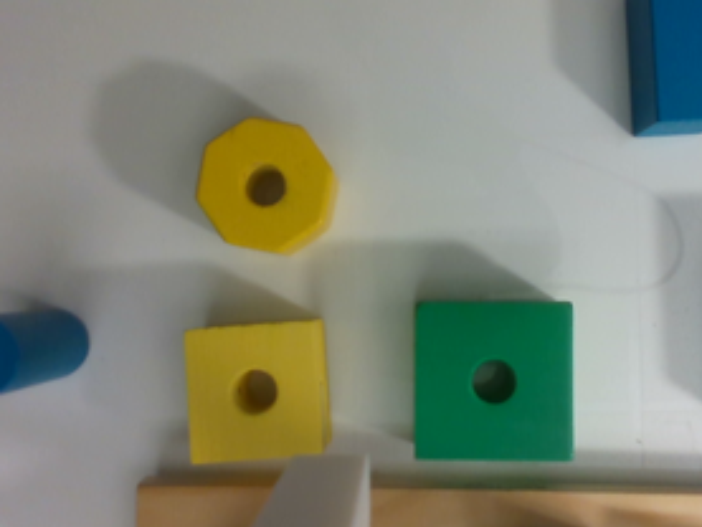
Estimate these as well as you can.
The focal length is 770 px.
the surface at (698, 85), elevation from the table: 27 mm
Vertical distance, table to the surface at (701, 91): 27 mm
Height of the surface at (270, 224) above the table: 31 mm
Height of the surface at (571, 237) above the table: 0 mm
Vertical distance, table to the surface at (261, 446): 31 mm
